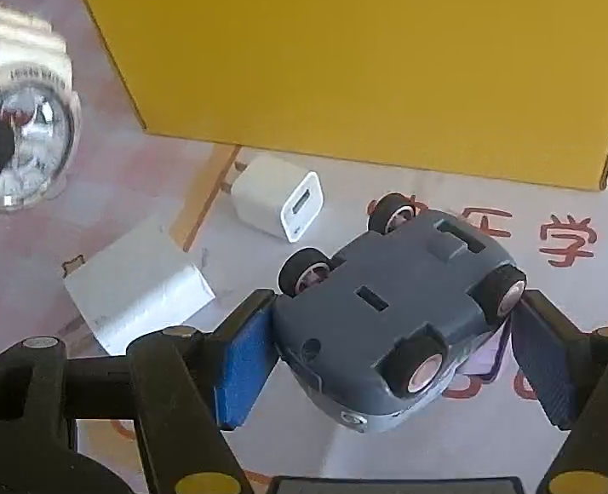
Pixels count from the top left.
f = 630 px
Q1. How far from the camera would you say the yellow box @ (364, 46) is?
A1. 0.239 m

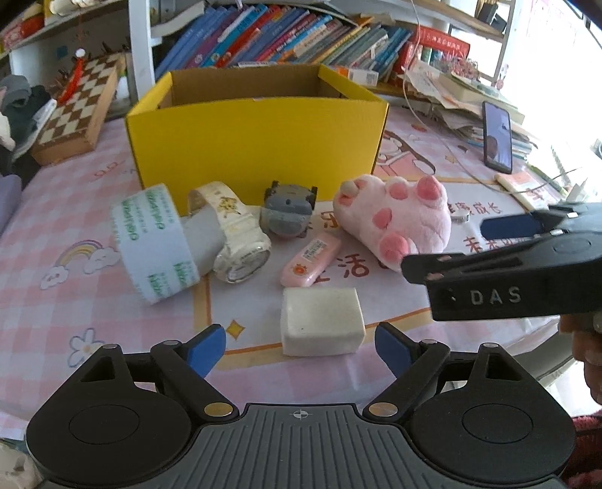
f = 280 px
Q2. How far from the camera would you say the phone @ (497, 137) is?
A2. 0.449 m

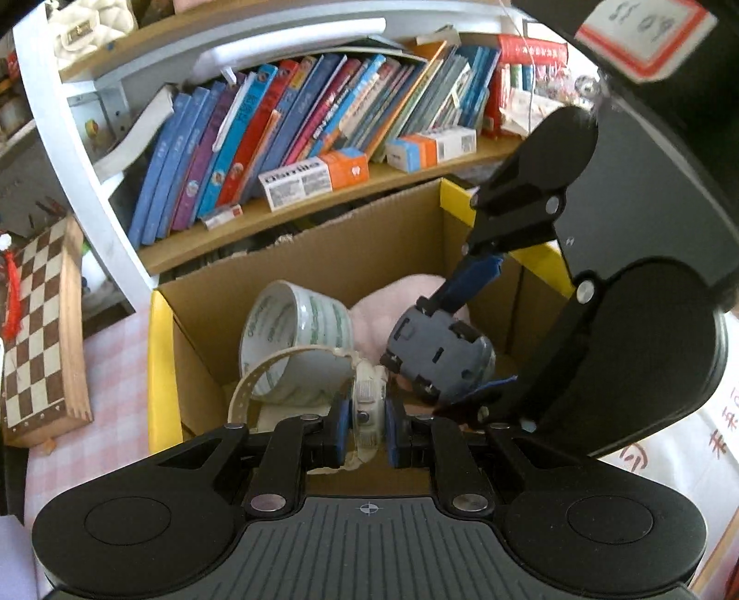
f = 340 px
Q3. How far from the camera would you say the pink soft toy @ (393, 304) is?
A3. 0.234 m

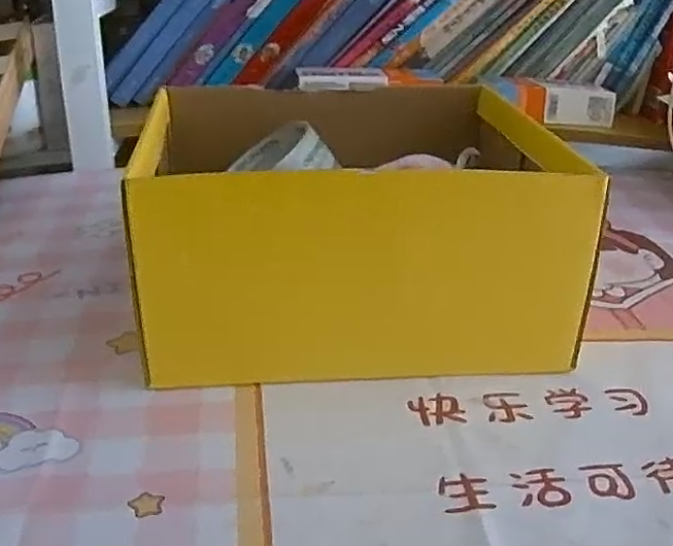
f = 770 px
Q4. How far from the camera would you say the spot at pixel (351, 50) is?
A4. 0.813 m

